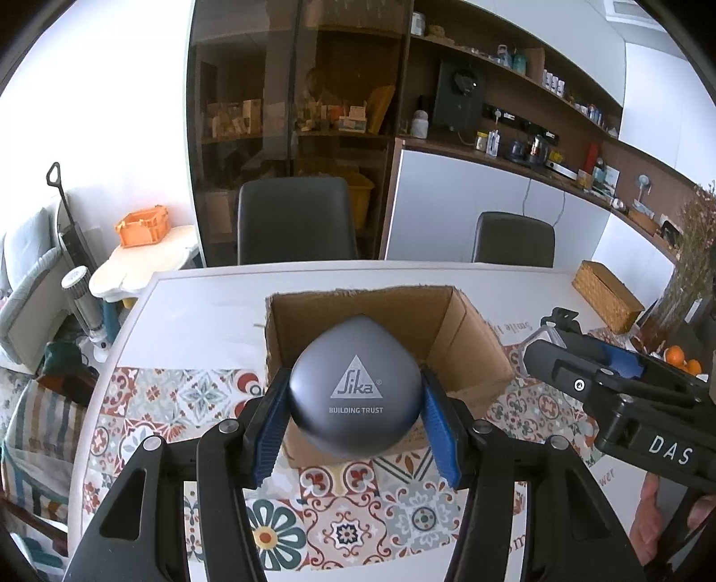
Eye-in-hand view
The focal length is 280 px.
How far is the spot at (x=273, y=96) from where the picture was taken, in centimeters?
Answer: The spot at (x=273, y=96) sits about 80.8 centimeters away.
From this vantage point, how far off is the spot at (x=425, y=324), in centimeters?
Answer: Close to 37.2 centimeters.
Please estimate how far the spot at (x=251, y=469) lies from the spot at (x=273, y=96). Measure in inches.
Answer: approx 45.9 inches
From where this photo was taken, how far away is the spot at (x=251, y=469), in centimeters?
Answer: The depth is 6.3 centimeters.
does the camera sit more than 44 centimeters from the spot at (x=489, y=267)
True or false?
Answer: true
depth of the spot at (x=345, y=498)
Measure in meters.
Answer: Estimated at 0.262 meters.
